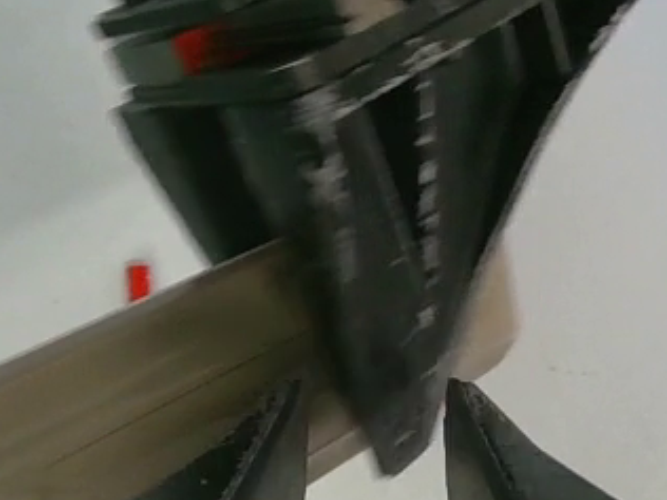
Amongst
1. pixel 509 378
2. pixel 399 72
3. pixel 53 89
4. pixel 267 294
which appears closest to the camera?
pixel 399 72

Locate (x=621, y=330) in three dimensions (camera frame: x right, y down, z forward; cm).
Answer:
(21.2, 5.9, 59.3)

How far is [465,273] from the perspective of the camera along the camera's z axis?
16.0cm

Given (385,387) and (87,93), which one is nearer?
(385,387)

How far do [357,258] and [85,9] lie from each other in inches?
11.52

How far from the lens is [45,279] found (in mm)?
359

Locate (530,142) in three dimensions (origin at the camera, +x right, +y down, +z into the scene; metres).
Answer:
(0.038, -0.021, 0.159)

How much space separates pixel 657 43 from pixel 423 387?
1.939ft

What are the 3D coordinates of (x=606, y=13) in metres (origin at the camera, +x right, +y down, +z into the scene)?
(0.053, -0.045, 0.158)

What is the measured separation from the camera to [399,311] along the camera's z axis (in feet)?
0.493

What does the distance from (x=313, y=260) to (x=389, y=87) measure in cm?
3.2

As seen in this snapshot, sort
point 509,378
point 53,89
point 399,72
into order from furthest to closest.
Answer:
point 509,378 → point 53,89 → point 399,72

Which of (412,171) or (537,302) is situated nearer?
(412,171)

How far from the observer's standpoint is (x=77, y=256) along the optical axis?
0.369 meters

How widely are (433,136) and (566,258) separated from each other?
44.3 centimetres

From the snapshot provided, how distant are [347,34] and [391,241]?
0.128ft

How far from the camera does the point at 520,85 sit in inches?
6.27

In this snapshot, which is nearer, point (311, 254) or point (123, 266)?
point (311, 254)

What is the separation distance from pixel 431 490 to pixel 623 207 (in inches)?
10.74

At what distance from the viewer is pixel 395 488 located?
0.454m

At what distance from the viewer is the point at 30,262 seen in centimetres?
35.7

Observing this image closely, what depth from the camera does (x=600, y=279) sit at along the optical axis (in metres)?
0.584

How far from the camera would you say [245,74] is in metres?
0.127
